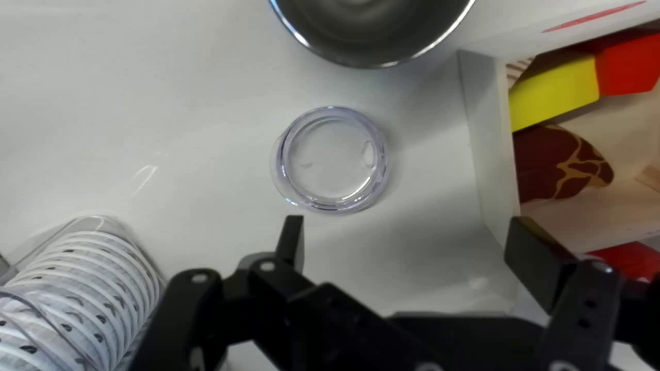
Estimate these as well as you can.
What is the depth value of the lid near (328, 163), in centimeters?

27.0

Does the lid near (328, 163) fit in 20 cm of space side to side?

Yes.

